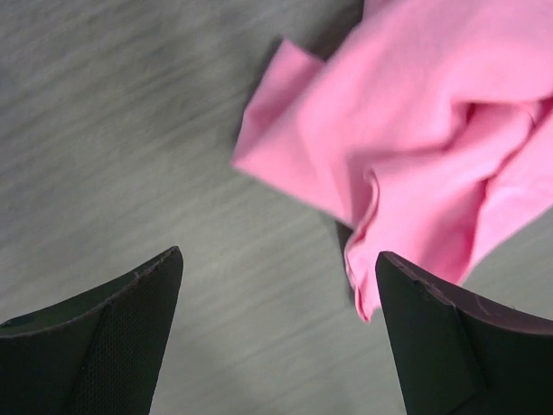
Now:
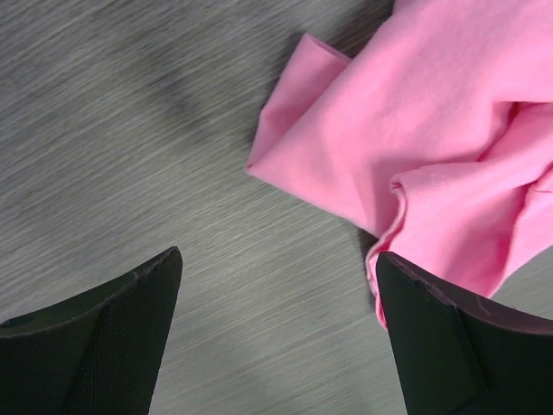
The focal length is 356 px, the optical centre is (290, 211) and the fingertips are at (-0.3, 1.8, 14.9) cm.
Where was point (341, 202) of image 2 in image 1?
[319, 194]
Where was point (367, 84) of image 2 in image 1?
[340, 83]
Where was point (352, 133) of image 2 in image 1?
[328, 129]
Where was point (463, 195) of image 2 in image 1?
[430, 185]
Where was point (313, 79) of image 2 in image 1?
[292, 79]
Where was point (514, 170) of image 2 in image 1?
[474, 163]
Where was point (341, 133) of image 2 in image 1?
[318, 128]
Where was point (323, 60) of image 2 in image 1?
[301, 62]
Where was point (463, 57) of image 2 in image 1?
[423, 60]
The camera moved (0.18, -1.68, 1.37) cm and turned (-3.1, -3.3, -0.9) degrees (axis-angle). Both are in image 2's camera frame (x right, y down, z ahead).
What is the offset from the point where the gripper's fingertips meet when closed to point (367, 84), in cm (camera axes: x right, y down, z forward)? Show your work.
Match in image 1: (340, 83)
Lens distortion: small
Without the rotation = (340, 83) rotated by (3.1, 3.3, 0.9) degrees = (365, 60)
Shift in y = 60 − 84 = -24 px
Pixels from centre = 60 − 211 = -151 px
Depth = (focal length × move down − pixels from centre × move ahead) ÷ shift = (356 × (-1.68) − (-151) × 1.37) ÷ (-24) = (-598.08 − (-206.87)) ÷ (-24) = -391.21 ÷ (-24) = 16.3 cm
Right of the camera = (x − centre x) × depth ÷ focal length = (367 − 290) × 16.3 ÷ 356 = 3.5 cm
Down from the camera = (y − centre y) × depth ÷ focal length = (84 − 211) × 16.3 ÷ 356 = -5.8 cm
Offset = (right, down, depth) − fingertips = (3.5, -5.8, 16.3) − (-0.3, 1.8, 14.9) = (3.8, -7.6, 1.4) cm
Between the fingers? no
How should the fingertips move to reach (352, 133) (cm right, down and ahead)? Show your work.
Match in image 1: (328, 129)
Lens distortion: small
Without the rotation = (328, 129) rotated by (3.1, 3.3, 0.9) degrees = (351, 108)
Shift in y = 108 − 133 = -25 px
Pixels from centre = 108 − 211 = -103 px
Depth = (focal length × move down − pixels from centre × move ahead) ÷ shift = (356 × (-1.68) − (-103) × 1.37) ÷ (-25) = (-598.08 − (-141.11)) ÷ (-25) = -456.97 ÷ (-25) = 18.3 cm
Right of the camera = (x − centre x) × depth ÷ focal length = (352 − 290) × 18.3 ÷ 356 = 3.2 cm
Down from the camera = (y − centre y) × depth ÷ focal length = (133 − 211) × 18.3 ÷ 356 = -4.0 cm
Offset = (right, down, depth) − fingertips = (3.2, -4.0, 18.3) − (-0.3, 1.8, 14.9) = (3.5, -5.8, 3.4) cm
Between the fingers? no
